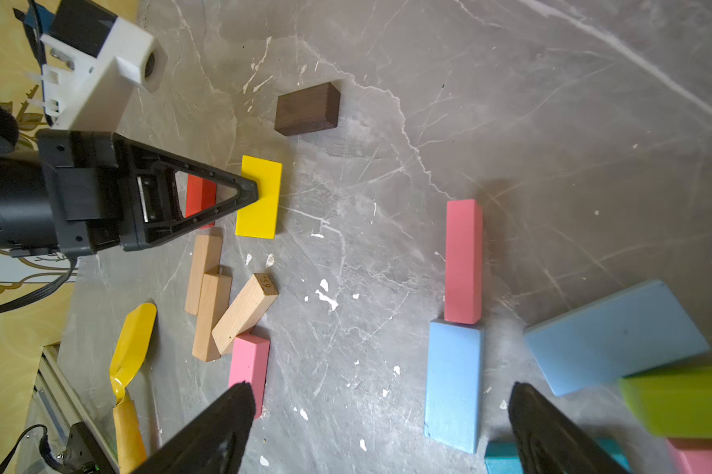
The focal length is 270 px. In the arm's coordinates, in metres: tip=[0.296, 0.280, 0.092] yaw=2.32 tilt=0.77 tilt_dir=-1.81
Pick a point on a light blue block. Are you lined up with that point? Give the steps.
Light blue block: pixel (452, 385)
Spot straight below the gripper: (434, 356)
Error right in the image ≈ 0.010 m
Error up in the image ≈ -0.013 m
Image right, in the arm's axes = (cos(yaw), sin(yaw)) = (cos(2.32), sin(2.32)) = (-0.681, 0.732)
Image up, in the arm's axes = (-sin(yaw), cos(yaw)) = (-0.732, -0.681)
Move = error right · image right + error up · image up = 0.010 · (-0.681, 0.732) + (-0.013) · (-0.732, -0.681) = (0.003, 0.016) m
New position = tip + move = (0.296, 0.280) + (0.003, 0.016) = (0.299, 0.296) m
Length of the move = √(0.003² + 0.016²) = 0.016 m
Lined up (within 0.02 m)? 0.016 < 0.02, so yes
